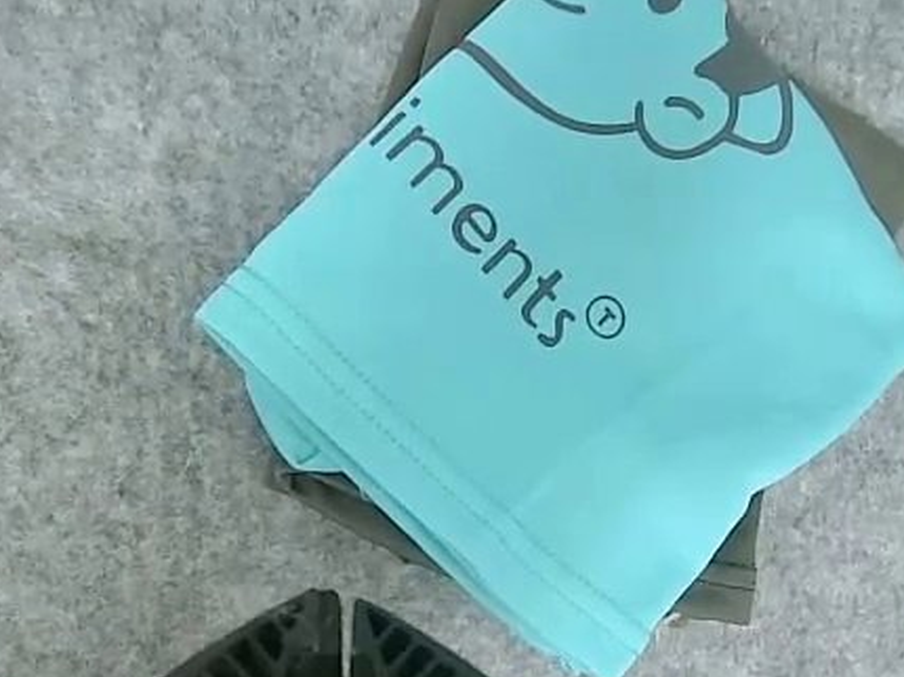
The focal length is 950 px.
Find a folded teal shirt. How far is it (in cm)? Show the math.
Pixel: (602, 255)
Edges: (391, 113), (764, 486)
Apparent size = sqrt((764 - 391)^2 + (486 - 113)^2) = 528 px
Actual size ≈ 13.8 cm
Depth = focal length * actual size / apparent size = 950 * 13.8 / 528 = 24.8 cm
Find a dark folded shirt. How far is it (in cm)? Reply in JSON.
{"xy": [732, 577], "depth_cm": 28.8}
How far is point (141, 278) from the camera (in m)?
0.263
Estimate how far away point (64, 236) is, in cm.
25.7
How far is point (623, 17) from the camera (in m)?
0.252
